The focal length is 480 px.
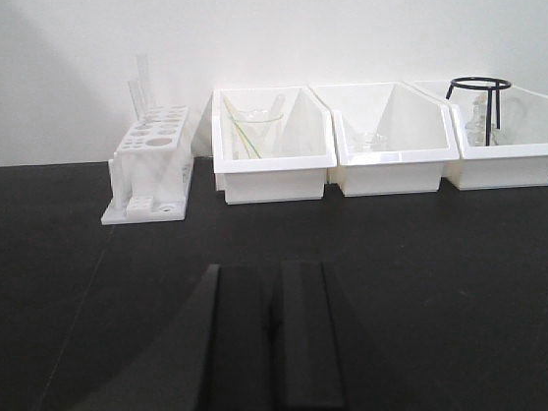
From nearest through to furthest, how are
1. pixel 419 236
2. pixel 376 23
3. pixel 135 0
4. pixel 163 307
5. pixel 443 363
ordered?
1. pixel 443 363
2. pixel 163 307
3. pixel 419 236
4. pixel 135 0
5. pixel 376 23

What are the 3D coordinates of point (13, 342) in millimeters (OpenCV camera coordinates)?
(-211, 110, 399)

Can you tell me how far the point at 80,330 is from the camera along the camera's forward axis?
1.349 ft

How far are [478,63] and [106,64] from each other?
605 millimetres

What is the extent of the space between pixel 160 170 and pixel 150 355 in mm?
542

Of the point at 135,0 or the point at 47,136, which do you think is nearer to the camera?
the point at 135,0

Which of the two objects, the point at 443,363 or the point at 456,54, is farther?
the point at 456,54

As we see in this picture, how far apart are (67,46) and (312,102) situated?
38.4 centimetres

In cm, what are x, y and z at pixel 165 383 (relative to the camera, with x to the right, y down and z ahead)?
(-1.6, 2.6, 7.3)

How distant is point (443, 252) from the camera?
51.6 centimetres

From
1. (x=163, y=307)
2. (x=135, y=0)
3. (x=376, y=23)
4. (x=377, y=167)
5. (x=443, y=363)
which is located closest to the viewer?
(x=443, y=363)

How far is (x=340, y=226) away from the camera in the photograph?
0.57 m

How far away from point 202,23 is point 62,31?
0.21 m

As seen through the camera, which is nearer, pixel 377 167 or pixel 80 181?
pixel 377 167

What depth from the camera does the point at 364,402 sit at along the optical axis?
7.1 cm

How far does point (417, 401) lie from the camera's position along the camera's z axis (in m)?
0.07

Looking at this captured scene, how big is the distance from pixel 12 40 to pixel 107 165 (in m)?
0.23

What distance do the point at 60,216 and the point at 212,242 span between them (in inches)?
8.36

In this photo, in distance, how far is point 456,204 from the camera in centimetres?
61.9

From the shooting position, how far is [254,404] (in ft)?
0.25

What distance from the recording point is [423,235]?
1.797 ft

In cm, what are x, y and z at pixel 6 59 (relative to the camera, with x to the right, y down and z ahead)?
(-40.6, -22.1, 72.3)

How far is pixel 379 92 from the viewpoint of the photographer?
796 mm
